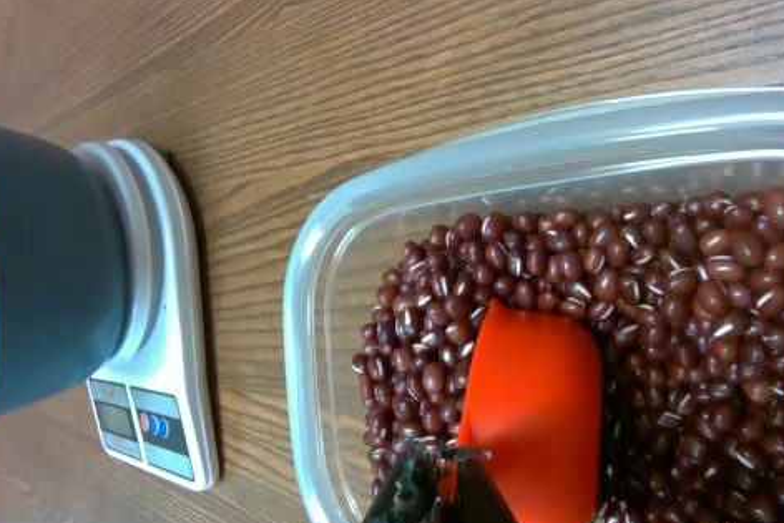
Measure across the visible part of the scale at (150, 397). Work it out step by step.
Actual span ~ 21.6 cm
Edges: (124, 140), (158, 476)
Span in pixels = sqrt((158 - 124)**2 + (476 - 140)**2) = 338 px
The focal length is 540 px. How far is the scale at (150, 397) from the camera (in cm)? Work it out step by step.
Distance from the camera = focal length * actual span / span in pixels = 540 * 21.6 / 338 = 34.5 cm
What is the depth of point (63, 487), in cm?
52.1
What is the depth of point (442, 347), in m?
0.146
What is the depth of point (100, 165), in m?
0.309
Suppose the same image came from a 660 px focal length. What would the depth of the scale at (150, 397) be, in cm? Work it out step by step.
Distance from the camera = focal length * actual span / span in pixels = 660 * 21.6 / 338 = 42.2 cm
